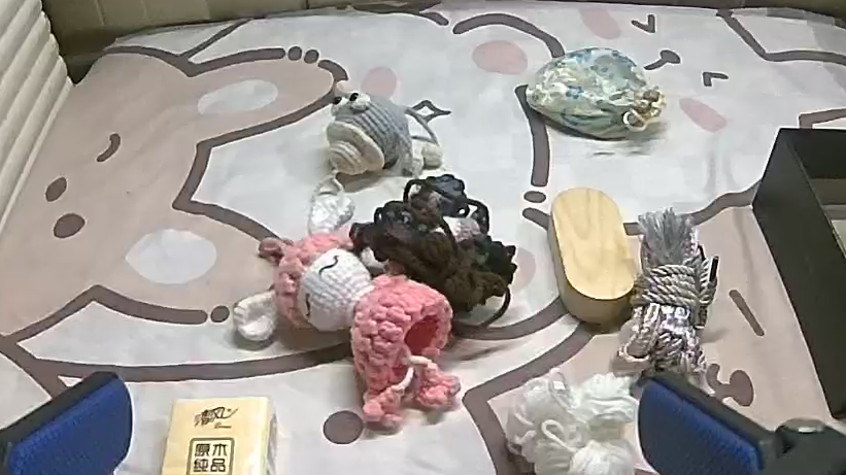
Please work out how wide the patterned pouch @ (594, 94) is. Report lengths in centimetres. About 10.4cm
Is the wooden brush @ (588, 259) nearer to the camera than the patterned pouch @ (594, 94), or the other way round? The wooden brush
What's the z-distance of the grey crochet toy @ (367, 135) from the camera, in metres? About 0.514m
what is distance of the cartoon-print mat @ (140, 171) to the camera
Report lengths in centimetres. About 56.0cm
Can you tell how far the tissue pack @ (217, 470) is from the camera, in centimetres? About 36.0cm
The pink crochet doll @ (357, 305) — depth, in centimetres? About 41.4cm
